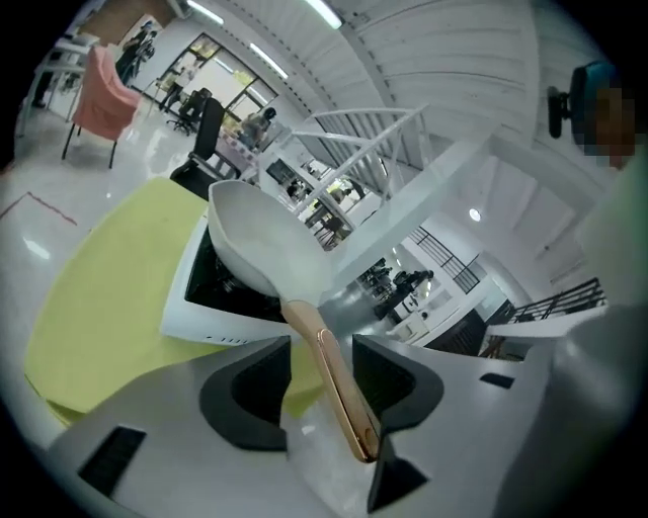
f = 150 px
**Question:** Find the distance between the pan located at (258, 248) and the camera. In cm, please. Roughly is fine. Write numbers in words.
**Answer:** thirty-five centimetres

**Question:** Could you tell me how far apart the handle located at (339, 385) and the pan located at (258, 248) really are? In cm, please. Roughly is fine. Write numbers in words.
**Answer:** thirty-three centimetres

**Question:** Relative to point (205, 205), how far back does point (378, 268) sit? In cm, please. Roughly is fine. Write numbers in words.
**Answer:** four hundred sixty-six centimetres

**Question:** 18 centimetres: is the handle located at (339, 385) farther than that from the camera? Write 1 for yes and 0 for no.
**Answer:** 0

**Question:** I need to know which of point (332, 386) and point (426, 342) is farther from the camera.
**Answer:** point (426, 342)

